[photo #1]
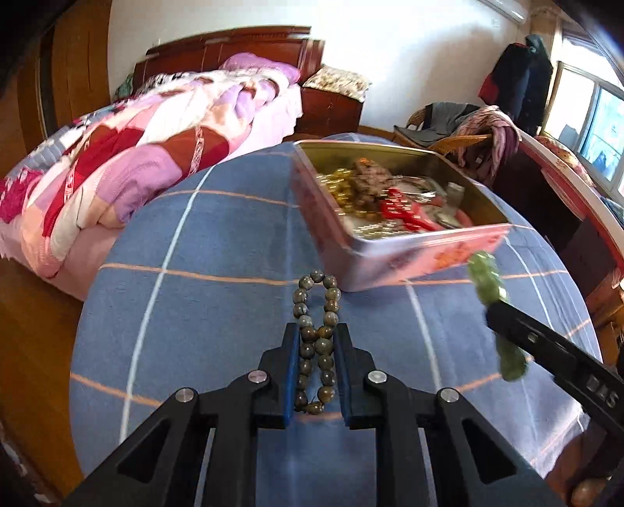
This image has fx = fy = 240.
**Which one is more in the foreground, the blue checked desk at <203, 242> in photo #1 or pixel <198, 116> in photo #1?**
The blue checked desk at <203, 242> in photo #1.

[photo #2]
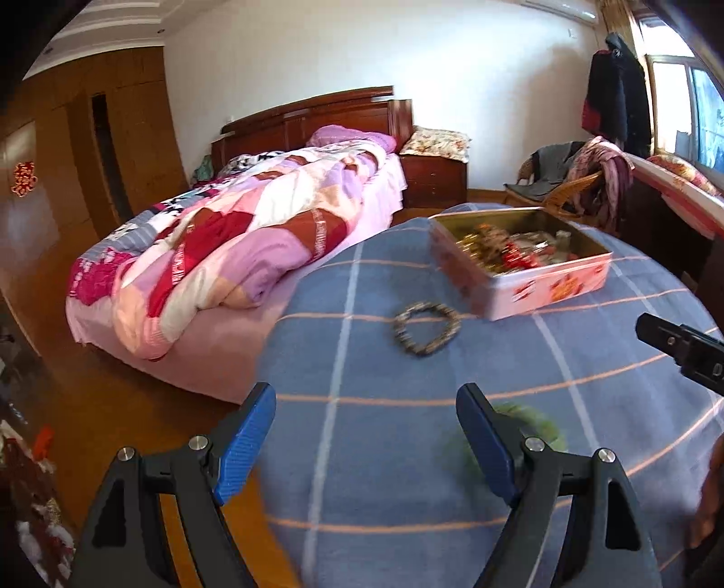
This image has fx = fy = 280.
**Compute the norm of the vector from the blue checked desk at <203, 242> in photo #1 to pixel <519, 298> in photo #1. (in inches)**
11.7 inches.

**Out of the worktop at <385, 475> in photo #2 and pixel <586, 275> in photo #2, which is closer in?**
The worktop at <385, 475> in photo #2.

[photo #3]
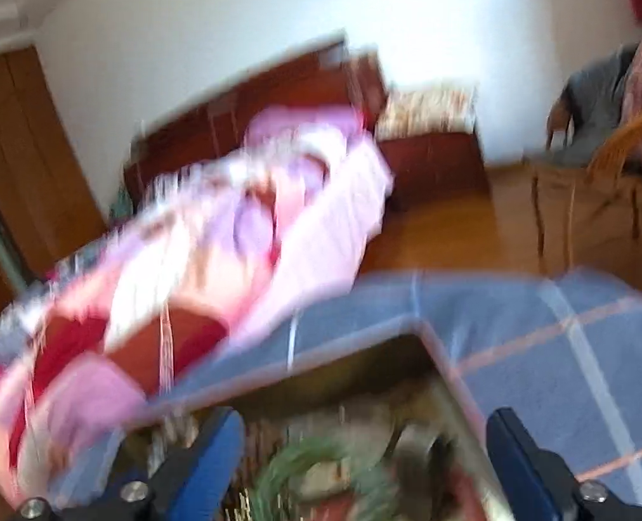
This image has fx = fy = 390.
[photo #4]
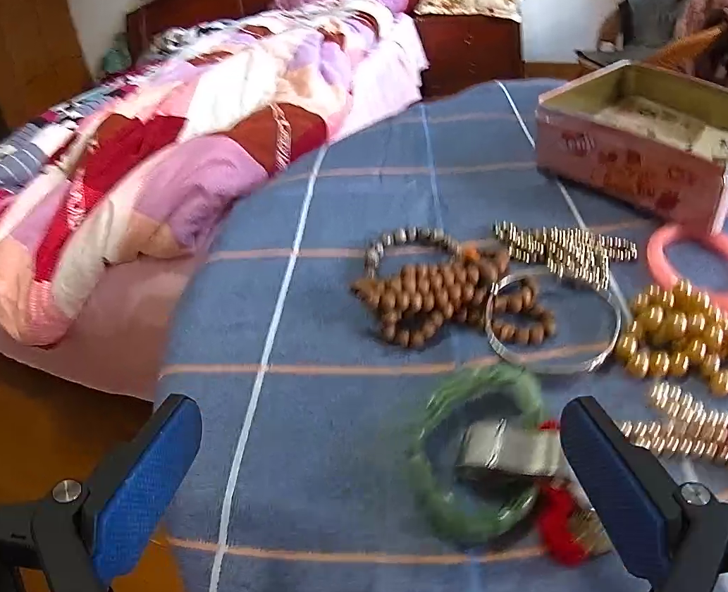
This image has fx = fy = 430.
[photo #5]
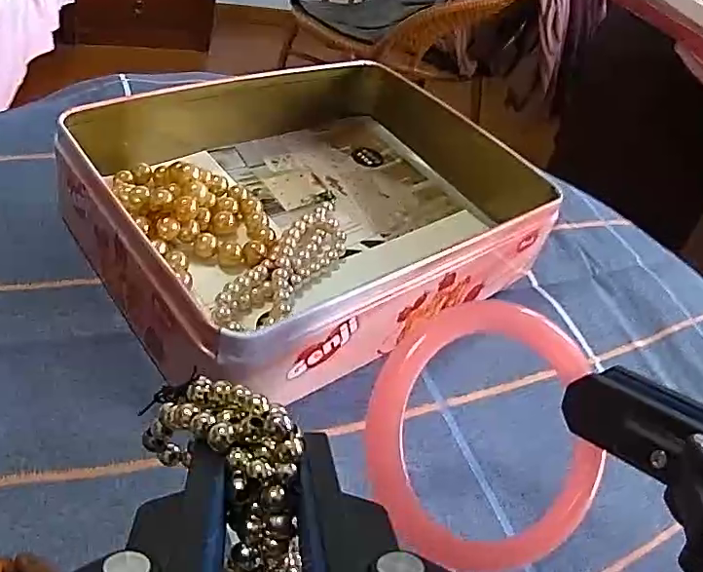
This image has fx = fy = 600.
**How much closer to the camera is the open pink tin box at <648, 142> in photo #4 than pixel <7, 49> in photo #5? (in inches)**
34.2 inches.

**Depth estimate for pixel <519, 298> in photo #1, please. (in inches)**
7.0 inches.

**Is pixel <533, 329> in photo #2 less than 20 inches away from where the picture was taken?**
Yep.

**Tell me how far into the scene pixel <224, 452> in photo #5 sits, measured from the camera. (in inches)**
4.4 inches.

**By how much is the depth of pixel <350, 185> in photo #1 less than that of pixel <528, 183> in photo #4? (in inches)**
3.2 inches.

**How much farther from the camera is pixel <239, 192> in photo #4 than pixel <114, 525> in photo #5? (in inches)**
16.2 inches.

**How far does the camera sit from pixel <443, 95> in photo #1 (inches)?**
65.6 inches.

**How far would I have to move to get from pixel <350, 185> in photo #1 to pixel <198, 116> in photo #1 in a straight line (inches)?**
25.5 inches.

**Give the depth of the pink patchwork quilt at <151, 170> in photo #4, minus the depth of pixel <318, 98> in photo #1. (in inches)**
-41.3 inches.

